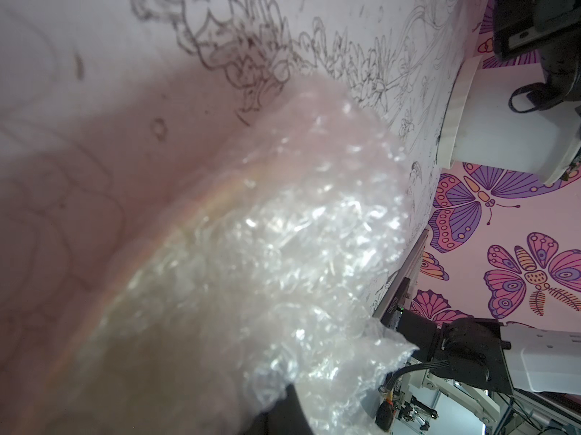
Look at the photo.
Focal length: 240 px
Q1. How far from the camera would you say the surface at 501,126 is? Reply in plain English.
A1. In camera coordinates, the surface at 501,126 has a depth of 0.362 m.

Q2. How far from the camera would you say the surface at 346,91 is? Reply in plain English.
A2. In camera coordinates, the surface at 346,91 has a depth of 0.100 m.

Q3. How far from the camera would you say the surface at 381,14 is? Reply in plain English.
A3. In camera coordinates, the surface at 381,14 has a depth of 0.121 m.

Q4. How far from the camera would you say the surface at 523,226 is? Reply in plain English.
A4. In camera coordinates, the surface at 523,226 has a depth of 0.542 m.

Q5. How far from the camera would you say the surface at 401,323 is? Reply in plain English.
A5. In camera coordinates, the surface at 401,323 has a depth of 0.420 m.

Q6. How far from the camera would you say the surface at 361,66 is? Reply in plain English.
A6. In camera coordinates, the surface at 361,66 has a depth of 0.118 m.

